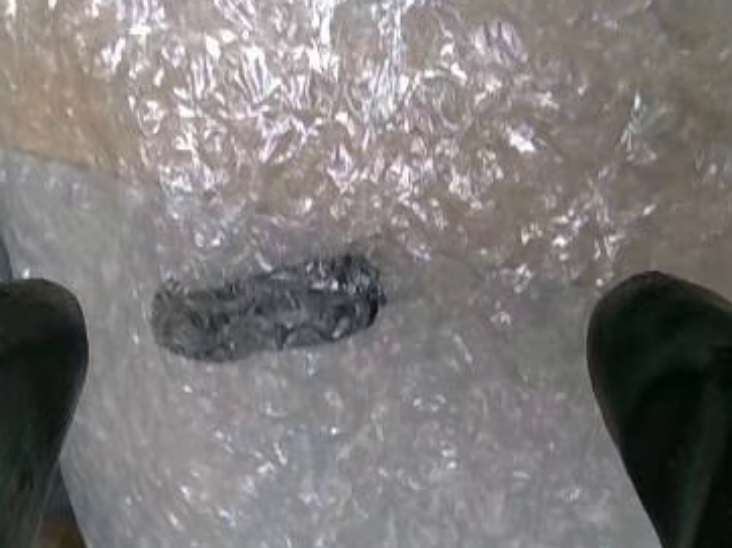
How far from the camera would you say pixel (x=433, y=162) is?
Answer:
About 135 millimeters.
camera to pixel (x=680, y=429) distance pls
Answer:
Looks like 84 millimeters.
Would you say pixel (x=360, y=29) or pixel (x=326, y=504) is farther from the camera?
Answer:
The more distant is pixel (x=326, y=504).
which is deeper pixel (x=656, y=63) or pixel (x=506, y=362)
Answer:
Pixel (x=506, y=362), it's more distant.
